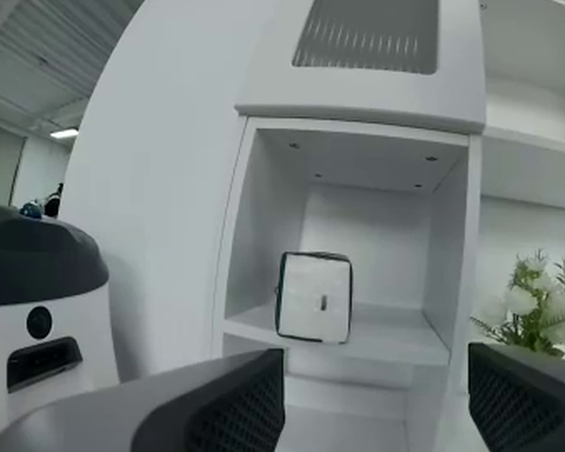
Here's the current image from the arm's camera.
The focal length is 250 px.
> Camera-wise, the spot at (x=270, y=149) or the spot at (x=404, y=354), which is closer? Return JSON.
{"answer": "spot at (x=404, y=354)"}
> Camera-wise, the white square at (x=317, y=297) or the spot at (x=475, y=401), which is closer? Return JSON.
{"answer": "spot at (x=475, y=401)"}
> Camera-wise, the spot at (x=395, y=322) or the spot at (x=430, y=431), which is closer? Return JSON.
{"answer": "spot at (x=430, y=431)"}
